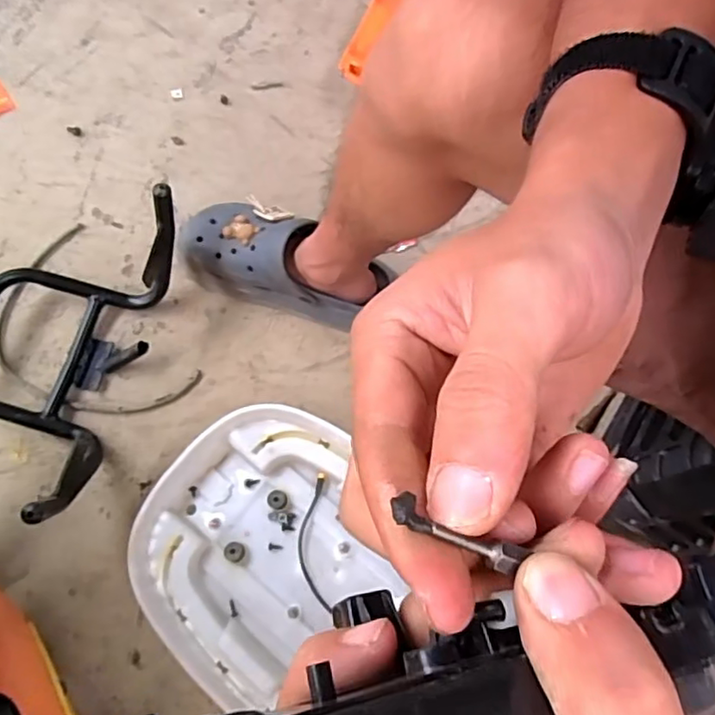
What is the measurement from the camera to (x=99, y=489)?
0.671 meters

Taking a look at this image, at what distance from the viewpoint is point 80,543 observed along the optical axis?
0.656 m

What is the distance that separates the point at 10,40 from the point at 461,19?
0.846 m

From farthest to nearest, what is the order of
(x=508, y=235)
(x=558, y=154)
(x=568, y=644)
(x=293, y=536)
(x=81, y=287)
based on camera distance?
(x=81, y=287) → (x=293, y=536) → (x=558, y=154) → (x=508, y=235) → (x=568, y=644)

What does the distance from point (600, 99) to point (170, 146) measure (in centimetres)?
70.9

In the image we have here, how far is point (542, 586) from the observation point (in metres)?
0.124

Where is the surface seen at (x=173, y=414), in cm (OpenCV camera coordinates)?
(-20.8, 6.4, 69.1)

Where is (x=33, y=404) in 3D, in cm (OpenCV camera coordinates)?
(-37.0, 5.4, 69.7)

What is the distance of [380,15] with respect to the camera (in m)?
0.782

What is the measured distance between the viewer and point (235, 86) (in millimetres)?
825

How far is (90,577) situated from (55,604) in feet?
0.136

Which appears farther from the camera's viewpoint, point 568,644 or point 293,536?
point 293,536

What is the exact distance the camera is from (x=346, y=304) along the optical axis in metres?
0.683

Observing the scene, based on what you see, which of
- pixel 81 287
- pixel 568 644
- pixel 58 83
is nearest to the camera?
pixel 568 644

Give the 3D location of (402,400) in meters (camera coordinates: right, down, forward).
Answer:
(0.011, 0.011, 0.153)

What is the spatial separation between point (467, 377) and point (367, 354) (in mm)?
37

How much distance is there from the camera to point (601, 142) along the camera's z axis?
19.7 centimetres

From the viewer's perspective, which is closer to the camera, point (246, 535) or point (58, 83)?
point (246, 535)

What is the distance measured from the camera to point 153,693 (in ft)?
2.015

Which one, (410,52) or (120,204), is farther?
(120,204)

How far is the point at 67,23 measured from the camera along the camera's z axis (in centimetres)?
87.1

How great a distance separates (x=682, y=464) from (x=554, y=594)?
17.57 inches

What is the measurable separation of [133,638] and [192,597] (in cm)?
8.2
